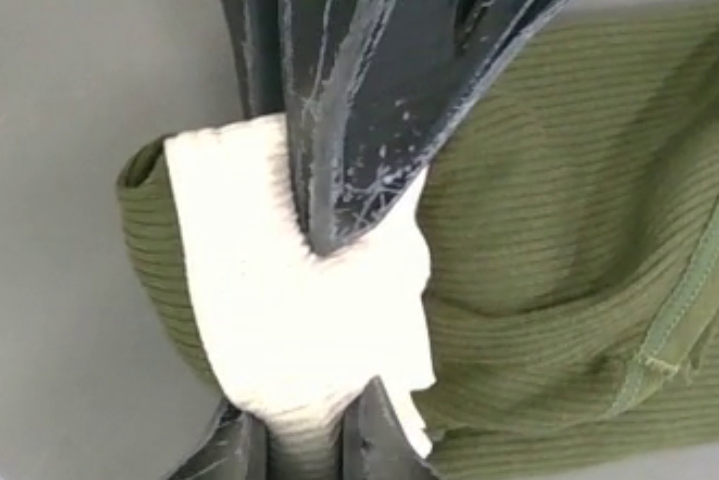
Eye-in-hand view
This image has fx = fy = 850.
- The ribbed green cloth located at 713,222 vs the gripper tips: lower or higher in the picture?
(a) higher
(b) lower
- a
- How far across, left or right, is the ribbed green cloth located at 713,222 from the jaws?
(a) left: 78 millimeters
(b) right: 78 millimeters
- b
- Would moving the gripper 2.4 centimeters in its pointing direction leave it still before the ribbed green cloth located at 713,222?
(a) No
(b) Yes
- b
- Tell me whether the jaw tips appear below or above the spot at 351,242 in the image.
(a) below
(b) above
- a
